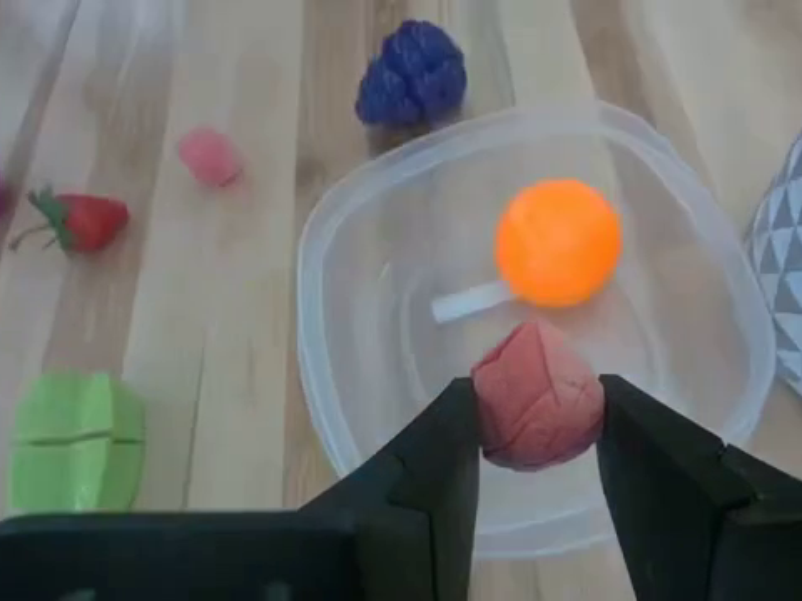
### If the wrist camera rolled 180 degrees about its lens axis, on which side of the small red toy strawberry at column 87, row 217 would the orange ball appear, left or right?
left

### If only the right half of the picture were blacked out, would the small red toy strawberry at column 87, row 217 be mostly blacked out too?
no

